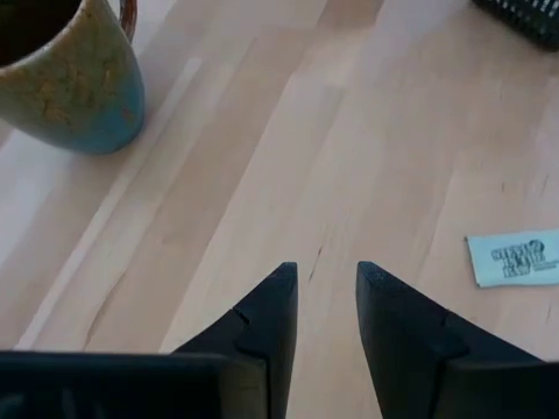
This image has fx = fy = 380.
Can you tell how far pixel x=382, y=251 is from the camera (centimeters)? 24.8
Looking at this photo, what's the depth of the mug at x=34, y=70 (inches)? 7.8
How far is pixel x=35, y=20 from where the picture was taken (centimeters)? 25.5
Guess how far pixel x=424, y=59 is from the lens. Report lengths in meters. 0.304
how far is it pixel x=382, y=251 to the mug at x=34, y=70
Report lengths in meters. 0.227
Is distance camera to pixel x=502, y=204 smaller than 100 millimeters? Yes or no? No.
